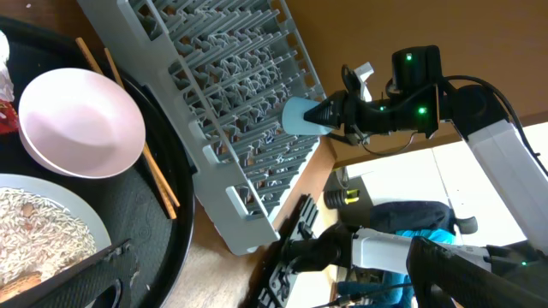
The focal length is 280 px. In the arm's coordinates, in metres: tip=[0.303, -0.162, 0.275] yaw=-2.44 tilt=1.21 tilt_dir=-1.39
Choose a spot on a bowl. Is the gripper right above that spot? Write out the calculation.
Bowl: pixel (80, 116)
Spot straight below the gripper: (25, 278)
Gap right in the picture ≈ -0.006 m, ignoring height (the point only appears right of the landing spot because of the viewpoint)
Gap up in the picture ≈ 0.174 m
Picture right, in the arm's axes = (cos(yaw), sin(yaw)) = (cos(-2.44), sin(-2.44)) = (-0.764, -0.645)
Picture up, in the arm's axes = (-sin(yaw), cos(yaw)) = (0.645, -0.764)
Move = gap right × picture right + gap up × picture up = -0.006 × (-0.764, -0.645) + 0.174 × (0.645, -0.764) = (0.117, -0.129) m
New position = tip + move = (0.303, -0.162) + (0.117, -0.129) = (0.420, -0.291) m
Distance to move = √(0.117² + (-0.129)²) = 0.174 m
Lined up (within 0.02 m)? 0.174 ≥ 0.02, so no
